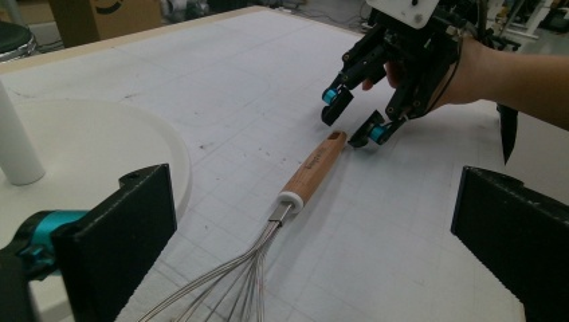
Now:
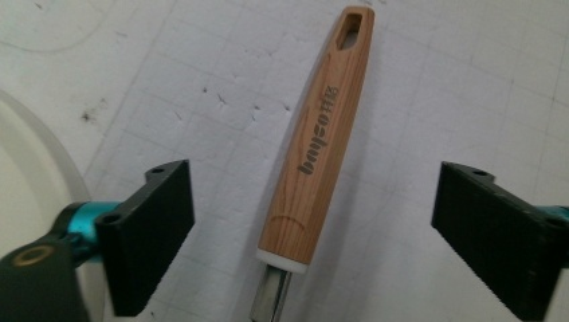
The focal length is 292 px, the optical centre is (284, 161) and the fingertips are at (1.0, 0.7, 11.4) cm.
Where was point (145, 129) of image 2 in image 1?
[228, 156]
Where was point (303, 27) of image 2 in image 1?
[312, 137]
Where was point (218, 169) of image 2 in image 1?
[259, 177]
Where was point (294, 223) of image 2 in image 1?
[300, 182]
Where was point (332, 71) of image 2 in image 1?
[324, 144]
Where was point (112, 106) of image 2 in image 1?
[214, 146]
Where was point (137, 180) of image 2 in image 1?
[217, 172]
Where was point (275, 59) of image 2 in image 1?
[296, 145]
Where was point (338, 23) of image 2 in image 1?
[329, 135]
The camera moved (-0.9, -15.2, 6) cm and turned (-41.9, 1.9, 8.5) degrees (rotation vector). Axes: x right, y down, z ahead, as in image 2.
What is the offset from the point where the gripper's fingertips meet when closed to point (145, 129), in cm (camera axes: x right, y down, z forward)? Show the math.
Same point in image 1: (228, 156)
Lens distortion: small
Corrected for the turn = (228, 156) rotated by (41.9, -1.9, -8.5) degrees = (176, -95)
Shift in y = -95 − 129 = -224 px
Pixels from centre = -95 − 161 = -256 px
Depth = (focal length × move down − pixels from centre × move ahead) ÷ shift = (292 × (-15.2) − (-256) × 6) ÷ (-224) = (-4438.4 − (-1536)) ÷ (-224) = -2902.4 ÷ (-224) = 13.0 cm
Right of the camera = (x − centre x) × depth ÷ focal length = (145 − 284) × 13.0 ÷ 292 = -6.2 cm
Down from the camera = (y − centre y) × depth ÷ focal length = (129 − 161) × 13.0 ÷ 292 = -1.4 cm
Offset = (right, down, depth) − fingertips = (-6.2, -1.4, 13.0) − (1.0, 0.7, 11.4) = (-7.2, -2.1, 1.6) cm
Is that point where the fingertips would close? no
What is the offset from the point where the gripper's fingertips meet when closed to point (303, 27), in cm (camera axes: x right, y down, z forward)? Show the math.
Same point in image 1: (312, 137)
Lens distortion: small
Corrected for the turn = (312, 137) rotated by (41.9, -1.9, -8.5) degrees = (285, -152)
Shift in y = -152 − 27 = -179 px
Pixels from centre = -152 − 161 = -313 px
Depth = (focal length × move down − pixels from centre × move ahead) ÷ shift = (292 × (-15.2) − (-313) × 6) ÷ (-179) = (-4438.4 − (-1878)) ÷ (-179) = -2560.4 ÷ (-179) = 14.3 cm
Right of the camera = (x − centre x) × depth ÷ focal length = (303 − 284) × 14.3 ÷ 292 = 0.9 cm
Down from the camera = (y − centre y) × depth ÷ focal length = (27 − 161) × 14.3 ÷ 292 = -6.6 cm
Offset = (right, down, depth) − fingertips = (0.9, -6.6, 14.3) − (1.0, 0.7, 11.4) = (-0.1, -7.3, 2.9) cm
Is that point where the fingertips would close? no
